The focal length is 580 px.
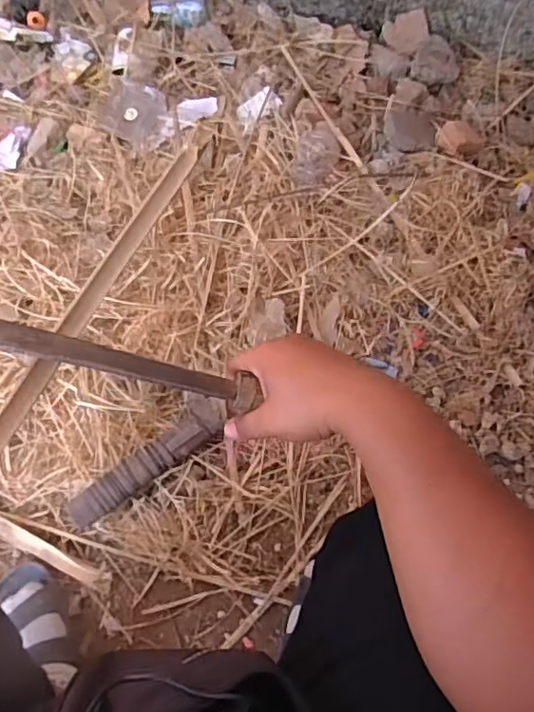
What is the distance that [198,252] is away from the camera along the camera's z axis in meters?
0.933

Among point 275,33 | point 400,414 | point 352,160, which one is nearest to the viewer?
point 400,414

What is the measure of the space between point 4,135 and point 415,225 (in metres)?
0.758

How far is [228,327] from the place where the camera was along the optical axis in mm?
887

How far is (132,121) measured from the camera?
3.491ft

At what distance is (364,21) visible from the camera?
1.198 metres

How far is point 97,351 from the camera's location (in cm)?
43.3

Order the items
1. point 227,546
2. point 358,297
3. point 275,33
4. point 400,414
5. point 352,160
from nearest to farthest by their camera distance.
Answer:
point 400,414, point 227,546, point 358,297, point 352,160, point 275,33

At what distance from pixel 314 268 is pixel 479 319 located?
271 mm

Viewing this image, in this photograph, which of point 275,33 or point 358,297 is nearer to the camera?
point 358,297

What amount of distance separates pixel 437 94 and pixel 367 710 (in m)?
1.113

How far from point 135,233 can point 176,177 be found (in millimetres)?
69

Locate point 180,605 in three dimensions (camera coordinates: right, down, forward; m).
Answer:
(-0.115, 0.332, 0.767)

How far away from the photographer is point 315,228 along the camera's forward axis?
3.122 ft

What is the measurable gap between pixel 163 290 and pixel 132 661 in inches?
23.11

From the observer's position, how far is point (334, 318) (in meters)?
0.902

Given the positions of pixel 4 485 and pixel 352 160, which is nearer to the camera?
pixel 4 485

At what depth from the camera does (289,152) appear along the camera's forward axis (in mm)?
1024

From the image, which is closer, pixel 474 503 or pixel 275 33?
pixel 474 503

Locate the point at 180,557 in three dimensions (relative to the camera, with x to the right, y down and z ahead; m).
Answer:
(-0.116, 0.272, 0.776)

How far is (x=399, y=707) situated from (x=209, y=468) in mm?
489

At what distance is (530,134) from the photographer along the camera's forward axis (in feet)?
3.551

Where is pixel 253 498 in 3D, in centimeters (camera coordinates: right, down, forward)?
(-1.9, 20.4, 81.9)
